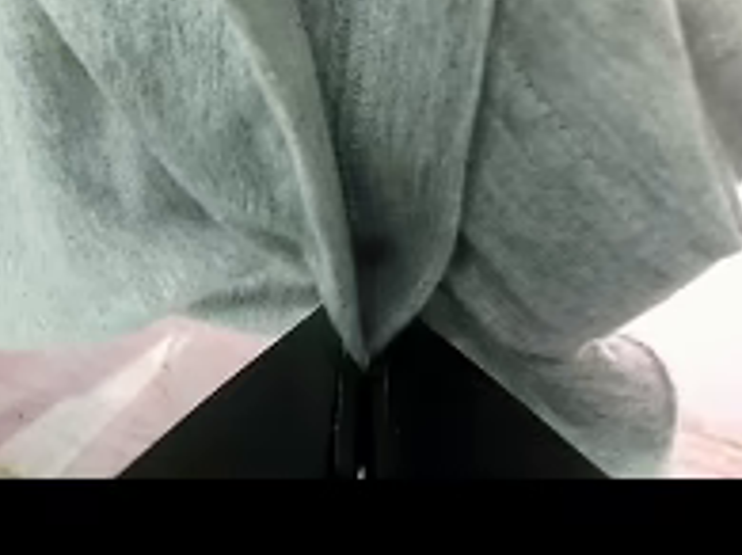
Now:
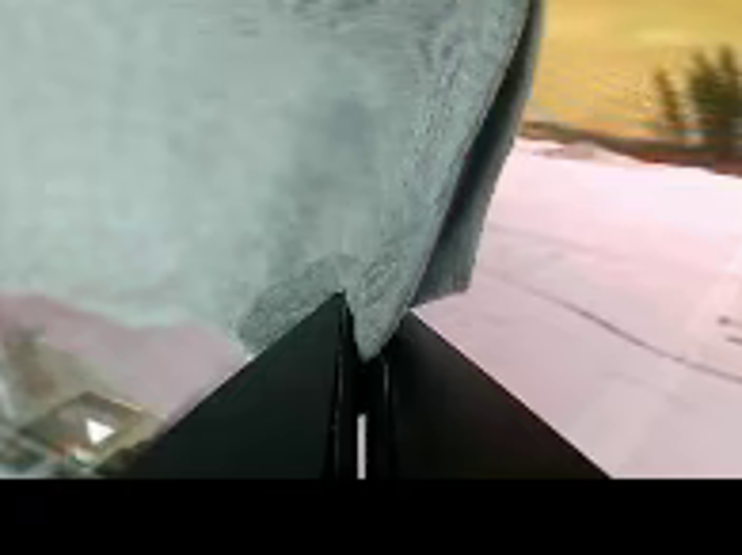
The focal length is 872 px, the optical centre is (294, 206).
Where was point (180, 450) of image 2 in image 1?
on the gripper
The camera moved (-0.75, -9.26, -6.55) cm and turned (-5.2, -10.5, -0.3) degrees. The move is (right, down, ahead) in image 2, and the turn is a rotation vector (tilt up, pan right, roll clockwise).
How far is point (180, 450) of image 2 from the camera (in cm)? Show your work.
Same point in image 1: it moves with the camera, so can't triangulate
Estimated depth ≈ 10.9 cm
